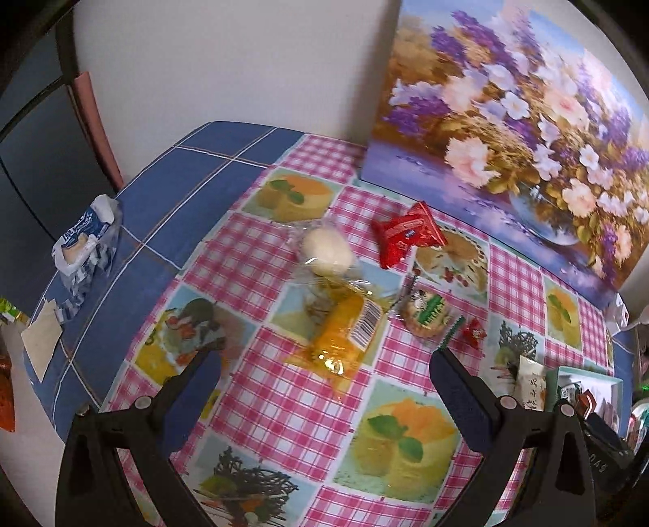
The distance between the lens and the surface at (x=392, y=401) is 214 mm.
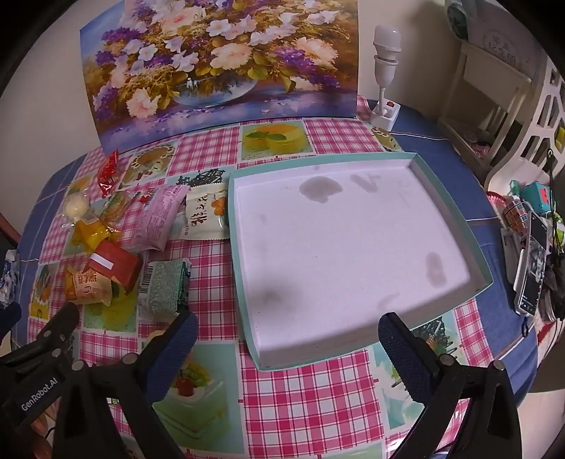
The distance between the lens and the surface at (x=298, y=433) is 138 mm.
